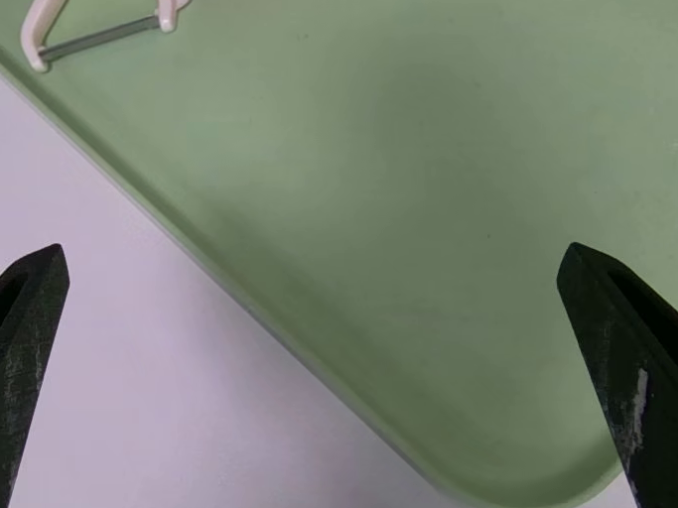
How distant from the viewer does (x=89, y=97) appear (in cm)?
25.7

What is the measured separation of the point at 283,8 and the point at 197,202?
84 mm

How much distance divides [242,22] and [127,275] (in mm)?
109

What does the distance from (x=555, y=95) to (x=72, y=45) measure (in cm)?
18.8

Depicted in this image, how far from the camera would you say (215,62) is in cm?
25.4

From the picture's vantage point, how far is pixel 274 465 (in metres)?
0.218

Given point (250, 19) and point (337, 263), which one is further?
point (250, 19)

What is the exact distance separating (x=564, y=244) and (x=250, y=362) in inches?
4.46

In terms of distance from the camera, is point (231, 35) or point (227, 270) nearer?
point (227, 270)

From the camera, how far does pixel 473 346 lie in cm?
21.9

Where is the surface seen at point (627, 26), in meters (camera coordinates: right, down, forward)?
(0.097, -0.078, 0.239)

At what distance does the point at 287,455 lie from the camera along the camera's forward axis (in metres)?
0.219

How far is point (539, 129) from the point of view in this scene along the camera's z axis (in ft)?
0.767

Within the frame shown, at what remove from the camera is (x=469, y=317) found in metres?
0.221

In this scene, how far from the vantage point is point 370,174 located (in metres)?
0.237

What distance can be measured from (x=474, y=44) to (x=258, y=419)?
0.507ft

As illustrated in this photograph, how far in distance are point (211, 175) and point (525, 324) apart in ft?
0.405

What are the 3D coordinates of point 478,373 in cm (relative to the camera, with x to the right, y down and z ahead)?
(4.5, 4.0, 21.7)

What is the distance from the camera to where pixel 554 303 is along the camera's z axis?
0.220 m

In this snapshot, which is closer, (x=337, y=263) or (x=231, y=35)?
(x=337, y=263)

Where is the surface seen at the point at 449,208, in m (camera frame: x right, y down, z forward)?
(0.037, -0.015, 0.231)
